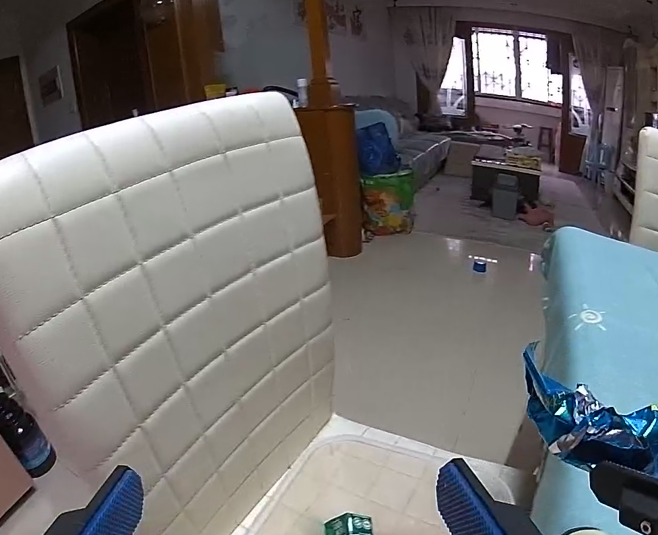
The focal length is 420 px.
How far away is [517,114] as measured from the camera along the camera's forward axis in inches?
204.38

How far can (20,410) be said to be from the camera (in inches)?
41.65

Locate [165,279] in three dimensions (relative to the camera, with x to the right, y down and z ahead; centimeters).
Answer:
(-14.2, 0.7, 34.2)

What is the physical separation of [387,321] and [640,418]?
5.430 feet

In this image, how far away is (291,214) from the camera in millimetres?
476

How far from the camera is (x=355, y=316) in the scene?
181.5cm

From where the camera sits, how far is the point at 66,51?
2.59m

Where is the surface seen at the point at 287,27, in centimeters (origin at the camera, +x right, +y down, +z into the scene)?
(-23.8, -168.7, 251.9)

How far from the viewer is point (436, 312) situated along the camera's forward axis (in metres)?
1.82

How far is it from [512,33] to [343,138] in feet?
14.50

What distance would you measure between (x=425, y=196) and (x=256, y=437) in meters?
3.32

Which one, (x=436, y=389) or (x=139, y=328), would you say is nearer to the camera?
(x=139, y=328)

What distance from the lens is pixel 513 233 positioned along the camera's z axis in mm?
2749

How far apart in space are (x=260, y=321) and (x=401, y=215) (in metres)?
2.31

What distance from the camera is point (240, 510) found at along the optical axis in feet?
1.53

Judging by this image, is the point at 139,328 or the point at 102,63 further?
the point at 102,63

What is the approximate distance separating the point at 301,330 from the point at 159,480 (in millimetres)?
256

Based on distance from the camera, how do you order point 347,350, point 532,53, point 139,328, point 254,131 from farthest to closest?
1. point 532,53
2. point 347,350
3. point 254,131
4. point 139,328

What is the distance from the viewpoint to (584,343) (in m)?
0.32

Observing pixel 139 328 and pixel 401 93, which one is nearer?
pixel 139 328

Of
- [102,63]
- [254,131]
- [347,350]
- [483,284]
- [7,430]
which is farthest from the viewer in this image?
[102,63]

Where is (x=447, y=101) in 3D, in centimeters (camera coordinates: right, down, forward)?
(170.7, -244.2, 548.1)

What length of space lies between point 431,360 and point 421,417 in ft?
1.02
